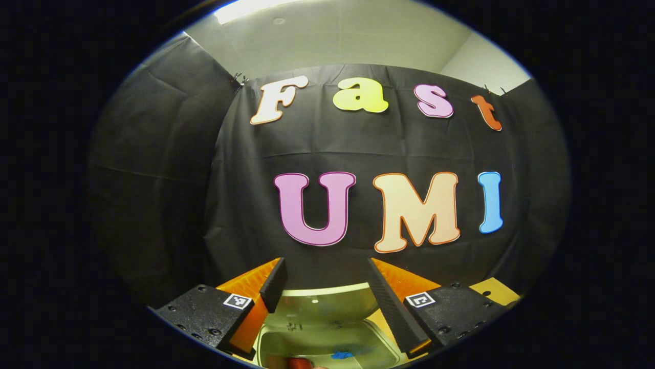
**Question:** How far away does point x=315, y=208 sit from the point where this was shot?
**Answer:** About 22.0 inches.

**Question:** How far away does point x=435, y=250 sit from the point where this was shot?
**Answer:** About 17.5 inches.

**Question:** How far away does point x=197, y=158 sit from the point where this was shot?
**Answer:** About 20.5 inches.

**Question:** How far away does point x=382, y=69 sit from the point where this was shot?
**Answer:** About 22.3 inches.

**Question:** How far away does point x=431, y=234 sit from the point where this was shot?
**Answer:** About 17.9 inches.

